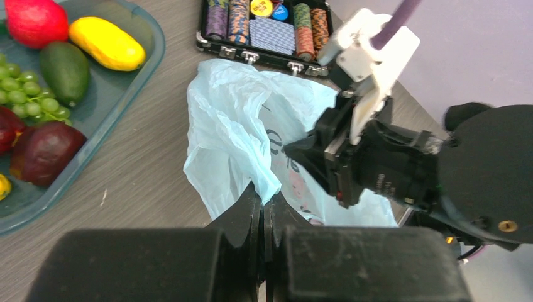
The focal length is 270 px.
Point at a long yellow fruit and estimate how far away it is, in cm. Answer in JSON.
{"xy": [98, 37], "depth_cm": 40.7}
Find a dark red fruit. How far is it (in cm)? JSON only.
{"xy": [50, 141], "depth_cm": 32.2}
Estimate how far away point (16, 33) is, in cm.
37.5
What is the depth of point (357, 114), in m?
0.182
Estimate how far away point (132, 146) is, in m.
0.420
